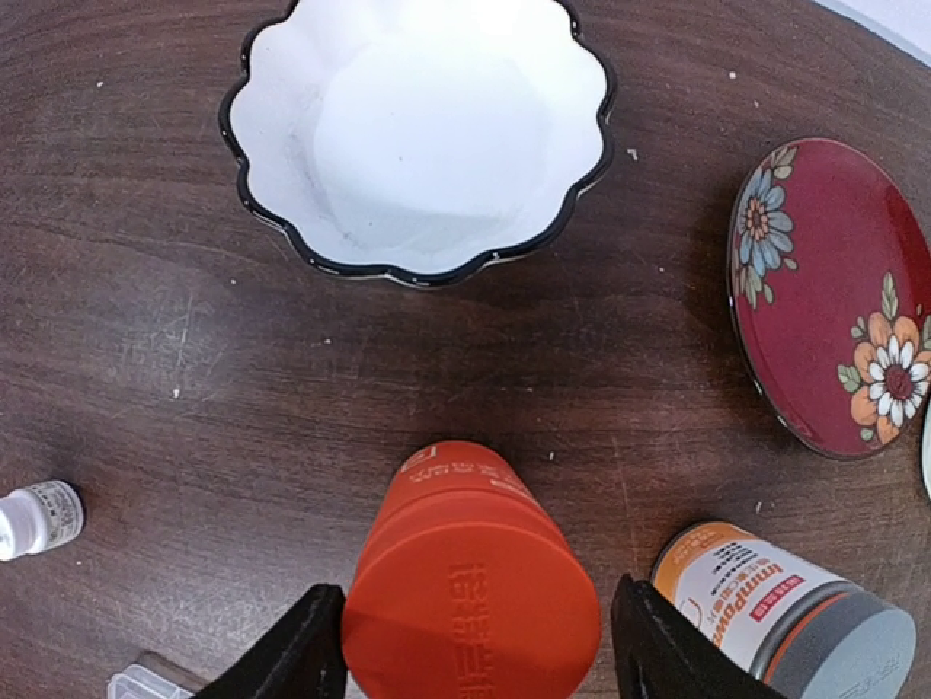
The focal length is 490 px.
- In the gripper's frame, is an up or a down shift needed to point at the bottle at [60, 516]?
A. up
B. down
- B
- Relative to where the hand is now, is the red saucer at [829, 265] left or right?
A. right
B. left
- A
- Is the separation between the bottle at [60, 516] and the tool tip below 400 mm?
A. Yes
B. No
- A
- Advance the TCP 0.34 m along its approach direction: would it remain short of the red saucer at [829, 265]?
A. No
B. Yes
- A
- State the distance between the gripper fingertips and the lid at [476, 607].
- 12 mm.
